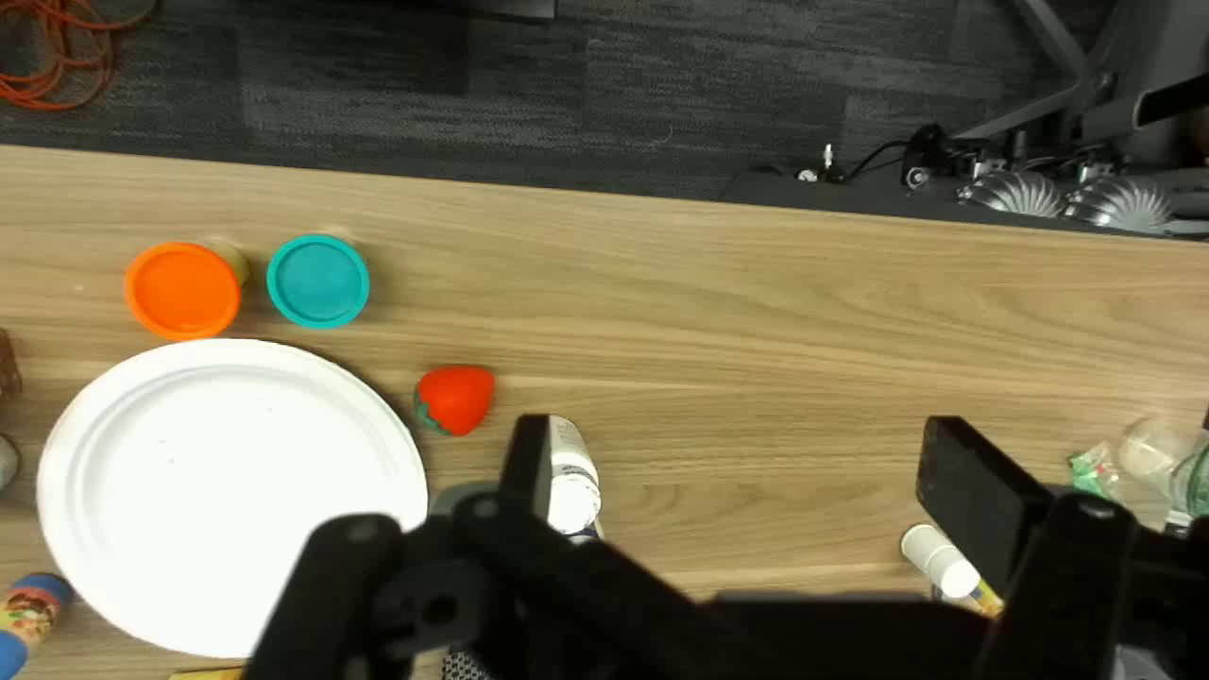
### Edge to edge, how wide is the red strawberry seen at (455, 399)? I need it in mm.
approx. 46 millimeters

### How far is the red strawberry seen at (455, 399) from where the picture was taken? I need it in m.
approx. 0.416 meters

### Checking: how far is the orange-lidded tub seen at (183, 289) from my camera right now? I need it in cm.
approx. 35.7 centimeters

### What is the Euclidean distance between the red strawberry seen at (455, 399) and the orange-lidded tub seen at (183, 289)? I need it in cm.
approx. 15.3 centimeters

